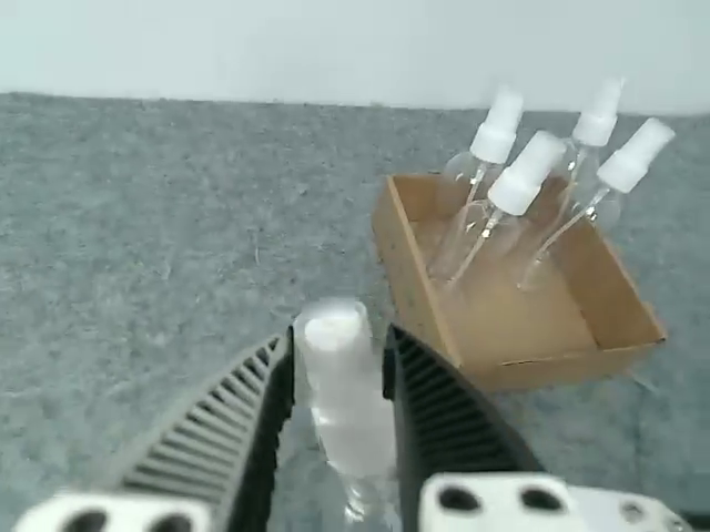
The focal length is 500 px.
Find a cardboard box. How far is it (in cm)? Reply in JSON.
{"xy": [578, 329], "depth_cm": 38.0}
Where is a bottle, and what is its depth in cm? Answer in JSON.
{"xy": [597, 204], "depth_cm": 37.5}
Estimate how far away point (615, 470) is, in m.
0.304
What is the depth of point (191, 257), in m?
0.346
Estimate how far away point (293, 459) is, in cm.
27.0
